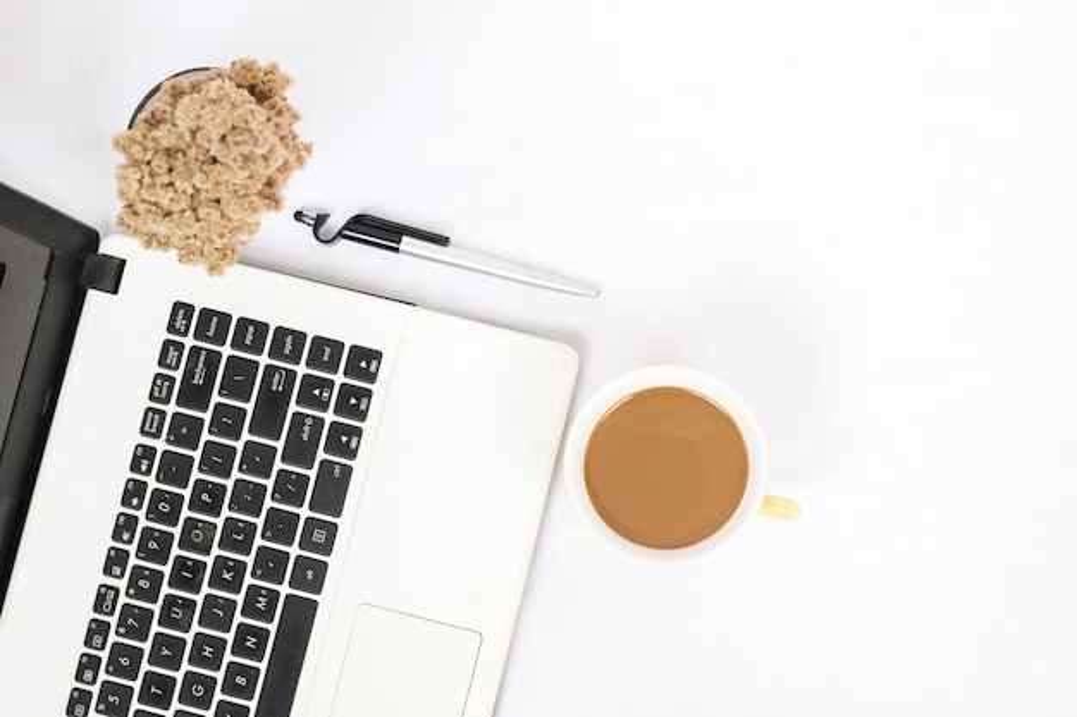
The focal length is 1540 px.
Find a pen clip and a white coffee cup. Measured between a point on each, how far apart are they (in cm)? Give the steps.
Pen clip: at (369, 231), depth ≈ 75.9 cm
White coffee cup: at (668, 465), depth ≈ 74.4 cm
Difference in the image plane ≈ 18.6 cm
Depth difference = 75.9 − 74.4 = 1.5 cm
Distance = √(difference in the image plane² + depth difference²) = √(18.6² + 1.5²) = 18.7 cm
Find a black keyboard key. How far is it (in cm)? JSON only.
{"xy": [272, 401], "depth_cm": 73.5}
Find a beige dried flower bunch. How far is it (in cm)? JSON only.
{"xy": [209, 162], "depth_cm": 66.3}
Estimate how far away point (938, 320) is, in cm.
76.3
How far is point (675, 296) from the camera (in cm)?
76.5
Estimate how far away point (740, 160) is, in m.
0.76
